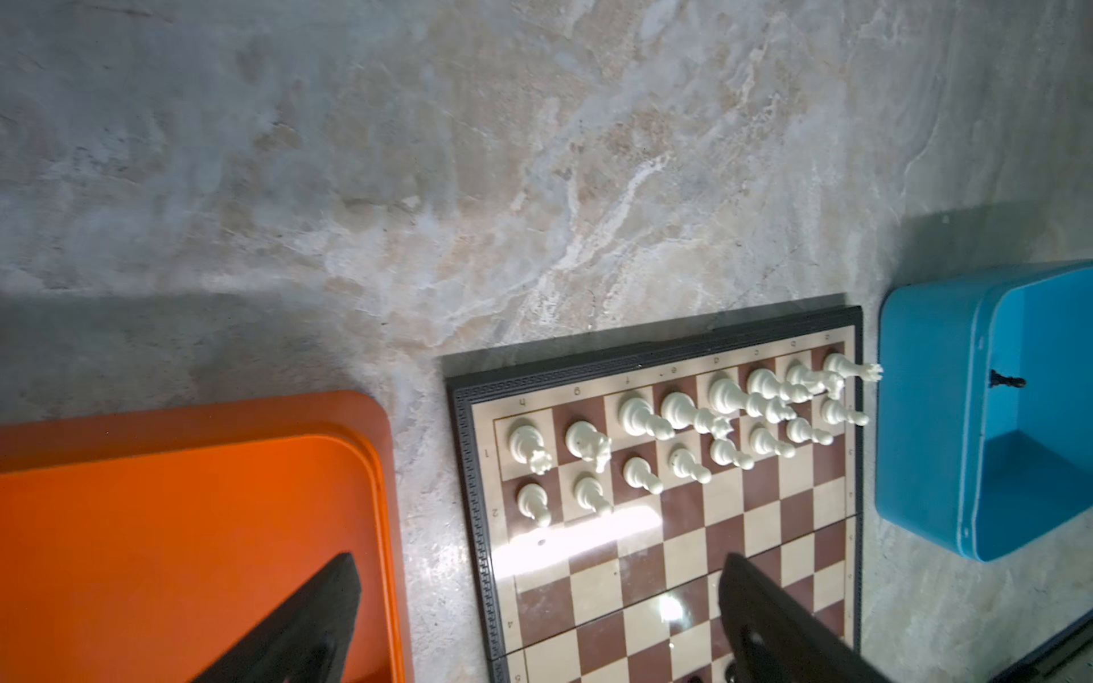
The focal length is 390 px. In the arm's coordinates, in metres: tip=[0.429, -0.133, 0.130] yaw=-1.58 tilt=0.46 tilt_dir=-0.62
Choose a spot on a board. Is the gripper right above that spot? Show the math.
Board: at (579, 533)
Spot straight below the gripper: (478, 438)
Offset right in the image ≈ 0.057 m
Offset up in the image ≈ -0.057 m
Image right, in the arm's axes = (cos(yaw), sin(yaw)) = (cos(-1.58), sin(-1.58)) = (-0.009, -1.000)
Image up, in the arm's axes = (-sin(yaw), cos(yaw)) = (1.000, -0.009)
Move = offset right * image right + offset up * image up = 0.057 * (-0.009, -1.000) + (-0.057) * (1.000, -0.009) = (-0.058, -0.056) m
Target = tip + move = (0.429, -0.133) + (-0.058, -0.056) = (0.371, -0.189) m
Distance to move = sqrt((-0.058)^2 + (-0.056)^2) = 0.081 m
Lined up (within 0.02 m)? 0.081 >= 0.02, so no
